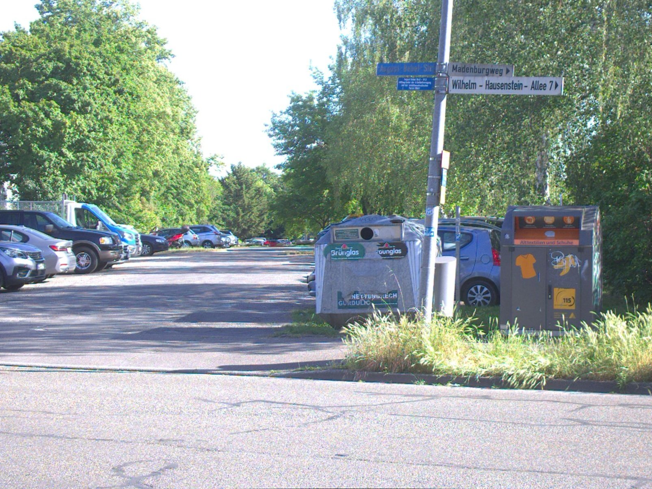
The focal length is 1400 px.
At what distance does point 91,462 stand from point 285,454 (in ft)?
4.43

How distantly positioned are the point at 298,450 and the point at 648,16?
11.6 meters

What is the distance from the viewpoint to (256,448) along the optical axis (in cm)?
997

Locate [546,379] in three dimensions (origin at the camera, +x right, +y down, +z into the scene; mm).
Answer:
(2321, 1418, 14663)

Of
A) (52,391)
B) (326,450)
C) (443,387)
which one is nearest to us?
(326,450)

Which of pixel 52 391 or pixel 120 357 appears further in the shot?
pixel 120 357

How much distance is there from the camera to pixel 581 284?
18131mm

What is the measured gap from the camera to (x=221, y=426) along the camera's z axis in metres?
11.3

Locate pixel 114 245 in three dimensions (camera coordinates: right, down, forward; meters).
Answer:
(-6.06, 0.02, 40.13)

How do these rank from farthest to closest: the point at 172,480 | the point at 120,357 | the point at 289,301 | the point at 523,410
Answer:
1. the point at 289,301
2. the point at 120,357
3. the point at 523,410
4. the point at 172,480

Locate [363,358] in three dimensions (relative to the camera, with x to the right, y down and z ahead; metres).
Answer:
(0.42, 1.28, 15.76)

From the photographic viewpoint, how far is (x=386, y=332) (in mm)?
15909

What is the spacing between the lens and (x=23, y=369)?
16689 millimetres

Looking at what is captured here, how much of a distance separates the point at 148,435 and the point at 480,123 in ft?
53.3

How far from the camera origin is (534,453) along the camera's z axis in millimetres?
9848

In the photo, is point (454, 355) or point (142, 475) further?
point (454, 355)

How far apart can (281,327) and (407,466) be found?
11.9 meters

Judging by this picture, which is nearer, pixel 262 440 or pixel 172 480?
pixel 172 480

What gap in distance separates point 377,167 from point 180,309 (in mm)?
35969

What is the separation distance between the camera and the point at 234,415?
39.5 ft

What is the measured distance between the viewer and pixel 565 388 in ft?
47.7

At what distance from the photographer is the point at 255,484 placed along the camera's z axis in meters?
8.50

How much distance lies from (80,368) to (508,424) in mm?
7023
